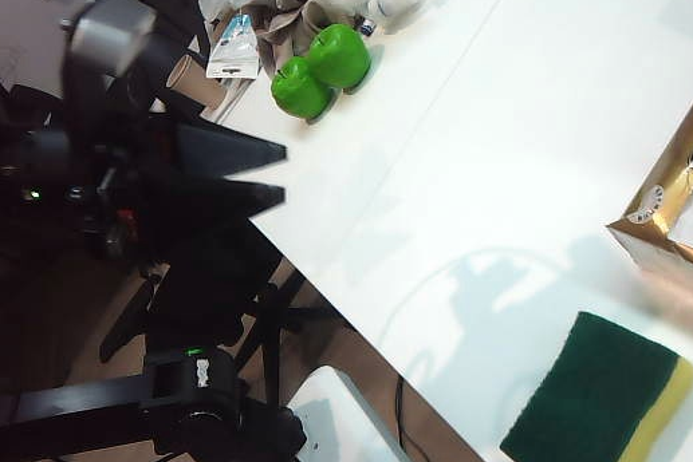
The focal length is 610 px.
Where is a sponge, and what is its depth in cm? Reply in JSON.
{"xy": [586, 431], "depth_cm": 34.3}
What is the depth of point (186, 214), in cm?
34.4
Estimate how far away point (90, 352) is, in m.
3.557
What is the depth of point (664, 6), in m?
0.485
